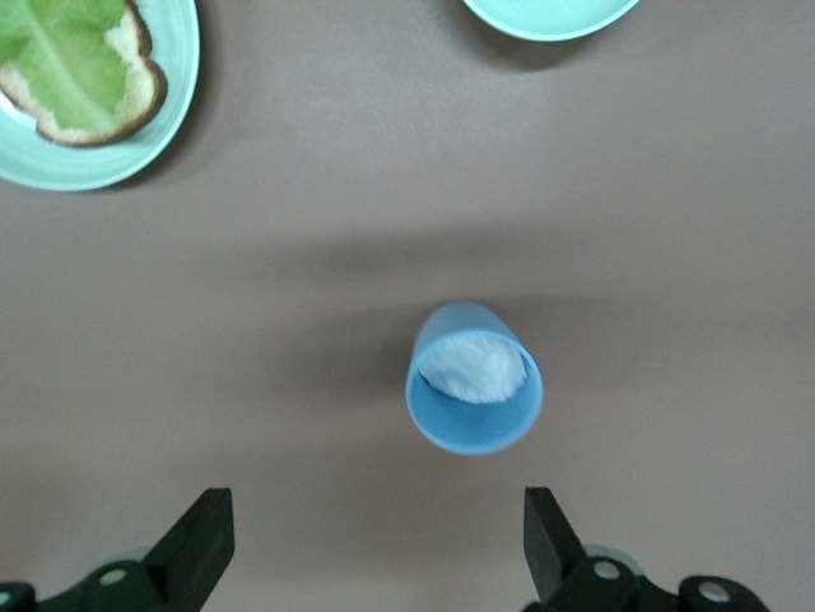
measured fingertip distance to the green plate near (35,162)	34.5 cm
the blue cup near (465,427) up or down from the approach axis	down
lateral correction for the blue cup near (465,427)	right
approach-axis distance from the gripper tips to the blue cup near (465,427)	16.0 cm
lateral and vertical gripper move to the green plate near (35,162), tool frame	25.0 cm left, then 14.9 cm up
